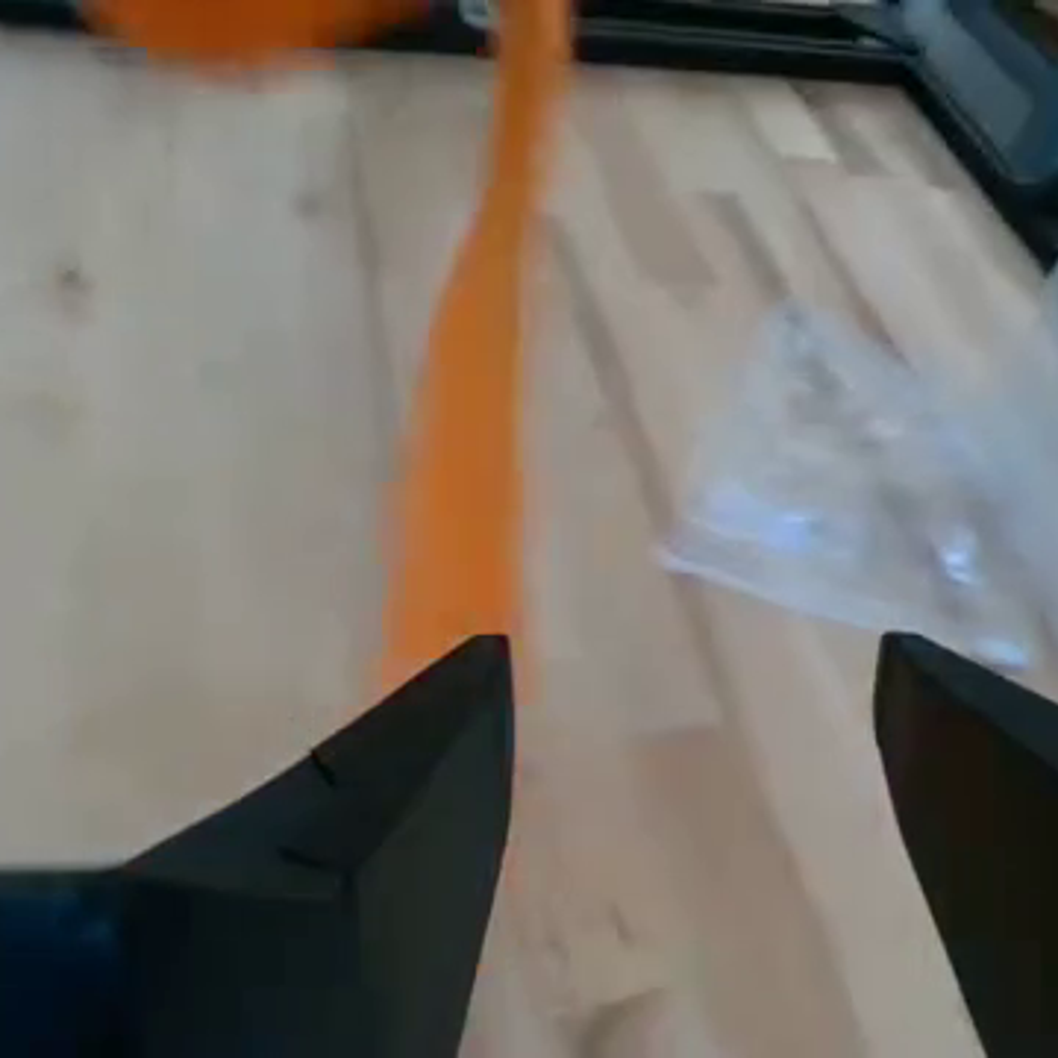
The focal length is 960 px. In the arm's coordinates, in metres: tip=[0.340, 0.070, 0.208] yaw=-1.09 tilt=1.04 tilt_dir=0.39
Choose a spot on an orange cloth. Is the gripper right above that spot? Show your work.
Orange cloth: at (456, 598)
Where the gripper would land: (529, 1048)
Error right in the picture ≈ -0.038 m
Error up in the picture ≈ 0.150 m
Picture right, in the arm's axes = (cos(yaw), sin(yaw)) = (cos(-1.09), sin(-1.09)) = (0.462, -0.887)
Picture up, in the arm's axes = (-sin(yaw), cos(yaw)) = (0.887, 0.462)
Move = error right × picture right + error up × picture up = -0.038 × (0.462, -0.887) + 0.150 × (0.887, 0.462) = (0.115, 0.103) m
Goal = tip + move = (0.340, 0.070) + (0.115, 0.103) = (0.455, 0.173) m
Distance to move = √(0.115² + 0.103²) = 0.154 m
Lined up (within 0.02 m)? 0.154 ≥ 0.02, so no
